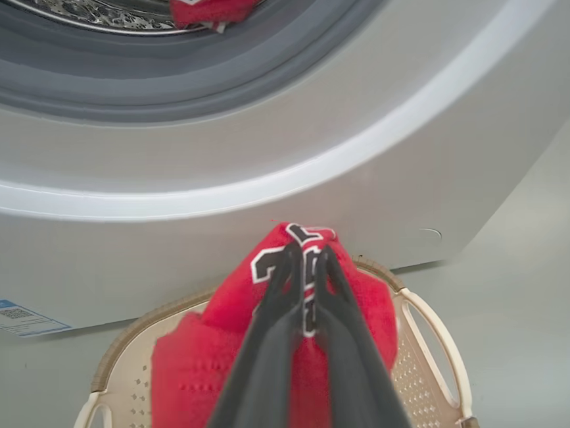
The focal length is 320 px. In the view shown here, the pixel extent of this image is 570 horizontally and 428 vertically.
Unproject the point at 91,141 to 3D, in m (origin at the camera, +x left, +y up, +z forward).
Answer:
(0.126, 0.047, 0.221)

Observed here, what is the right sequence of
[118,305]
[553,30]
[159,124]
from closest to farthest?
[553,30] → [159,124] → [118,305]

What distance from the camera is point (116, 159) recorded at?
0.231 meters

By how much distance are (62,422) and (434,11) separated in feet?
1.477

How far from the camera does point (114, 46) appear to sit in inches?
6.97

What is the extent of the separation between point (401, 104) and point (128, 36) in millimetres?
162

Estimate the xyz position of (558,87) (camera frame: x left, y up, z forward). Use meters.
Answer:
(-0.177, 0.083, 0.191)

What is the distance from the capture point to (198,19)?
173 millimetres

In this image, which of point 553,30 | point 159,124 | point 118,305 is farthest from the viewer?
point 118,305

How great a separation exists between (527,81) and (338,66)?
119mm

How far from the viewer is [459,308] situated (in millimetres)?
454

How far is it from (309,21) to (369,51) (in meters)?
0.040

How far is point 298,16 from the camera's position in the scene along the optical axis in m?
0.168

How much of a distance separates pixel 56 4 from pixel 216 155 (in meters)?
0.116

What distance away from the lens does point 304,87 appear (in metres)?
0.205

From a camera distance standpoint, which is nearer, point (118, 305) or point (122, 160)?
point (122, 160)

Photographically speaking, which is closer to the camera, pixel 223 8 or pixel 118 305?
pixel 223 8

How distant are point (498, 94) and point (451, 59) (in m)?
0.040

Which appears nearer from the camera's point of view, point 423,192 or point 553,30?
point 553,30

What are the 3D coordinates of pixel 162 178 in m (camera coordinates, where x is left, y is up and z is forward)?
(0.089, 0.025, 0.245)

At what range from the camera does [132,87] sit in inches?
7.79

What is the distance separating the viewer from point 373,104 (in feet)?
0.691

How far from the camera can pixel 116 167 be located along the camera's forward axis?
0.235 metres
